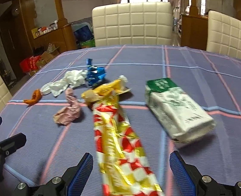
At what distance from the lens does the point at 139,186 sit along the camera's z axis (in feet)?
0.356

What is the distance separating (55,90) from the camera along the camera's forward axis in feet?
0.925

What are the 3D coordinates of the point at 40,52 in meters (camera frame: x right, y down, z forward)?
(-1.490, -0.910, 2.037)

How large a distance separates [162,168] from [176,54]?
36.8 centimetres

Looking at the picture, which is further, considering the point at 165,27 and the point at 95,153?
the point at 165,27

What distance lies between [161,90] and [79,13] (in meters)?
4.433

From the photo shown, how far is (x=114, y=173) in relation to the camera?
0.388 ft

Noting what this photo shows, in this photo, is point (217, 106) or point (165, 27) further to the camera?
point (165, 27)

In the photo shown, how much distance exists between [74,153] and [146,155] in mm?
95

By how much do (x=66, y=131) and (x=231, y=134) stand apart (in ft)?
0.857

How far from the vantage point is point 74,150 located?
164 mm

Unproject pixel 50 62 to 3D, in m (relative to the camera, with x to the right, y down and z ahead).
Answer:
(-0.316, -0.171, 0.521)

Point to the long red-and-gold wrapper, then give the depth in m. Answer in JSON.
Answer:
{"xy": [122, 151], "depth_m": 0.145}

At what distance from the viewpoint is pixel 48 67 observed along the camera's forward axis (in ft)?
1.531

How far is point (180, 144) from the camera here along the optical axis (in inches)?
5.87

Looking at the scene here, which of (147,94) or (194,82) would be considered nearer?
(147,94)

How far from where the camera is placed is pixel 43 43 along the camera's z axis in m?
2.078

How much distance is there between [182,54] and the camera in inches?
15.49
